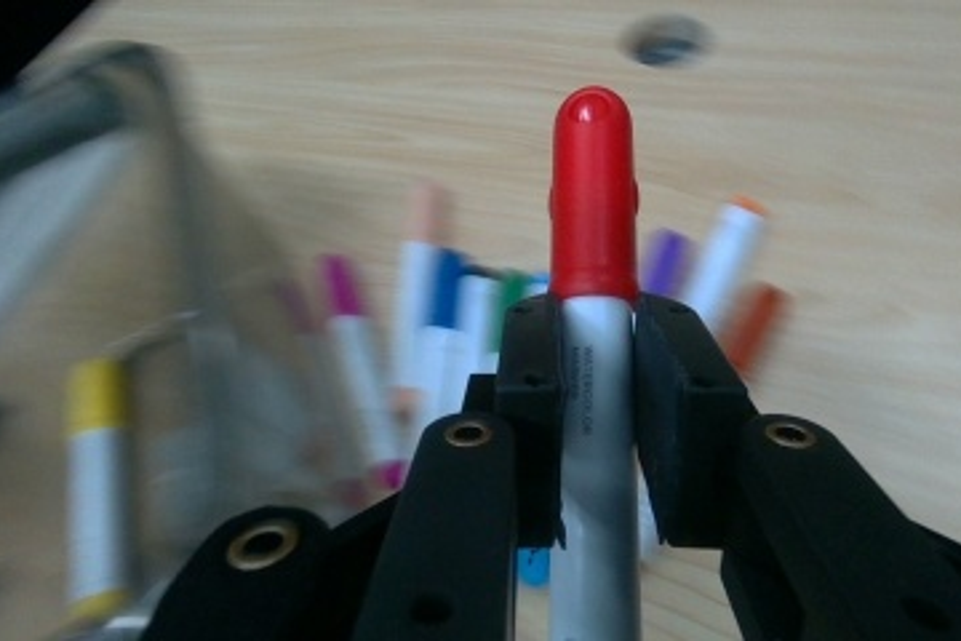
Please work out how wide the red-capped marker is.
18 mm

